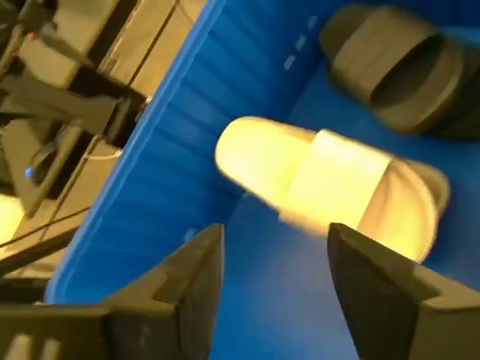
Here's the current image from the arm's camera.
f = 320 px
**Reading the picture like a line of English text, which of the black slide at (x=423, y=69) or the white slide at (x=333, y=185) would you reach first?**
the white slide

**To make space for a caption beside the black slide at (x=423, y=69), away from the white slide at (x=333, y=185), should the image be padded on the right or left edge?**
right

